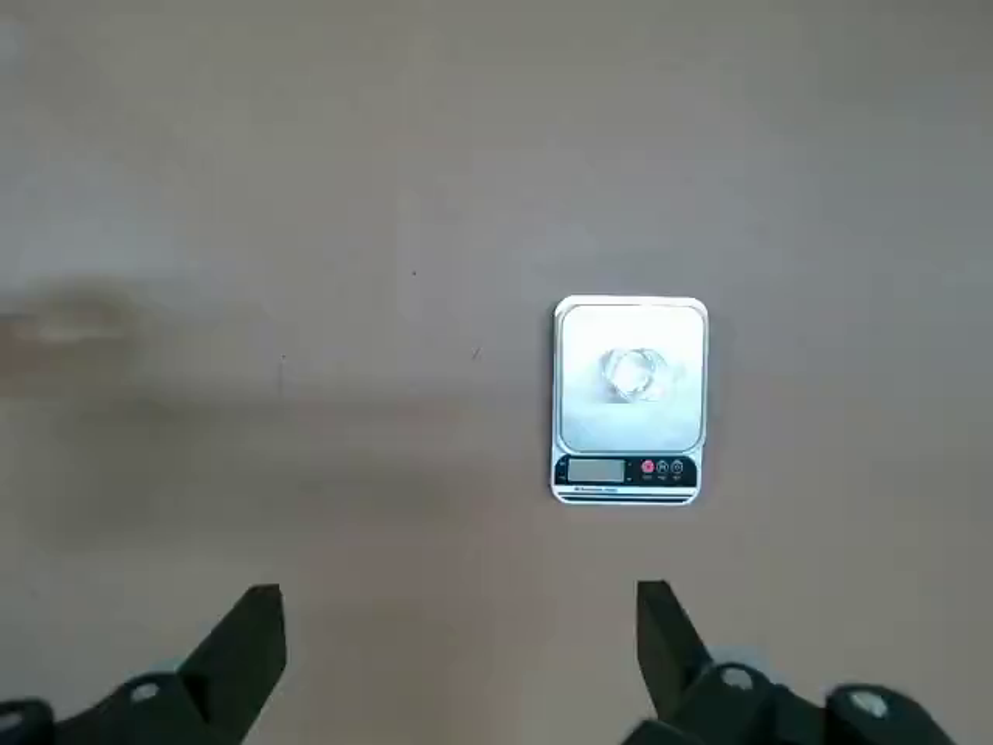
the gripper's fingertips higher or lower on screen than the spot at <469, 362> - lower
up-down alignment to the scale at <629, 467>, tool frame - down 0.08 meters
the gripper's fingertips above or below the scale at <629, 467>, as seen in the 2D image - below
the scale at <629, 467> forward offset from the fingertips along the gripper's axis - 0.42 meters
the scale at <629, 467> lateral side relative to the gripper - right
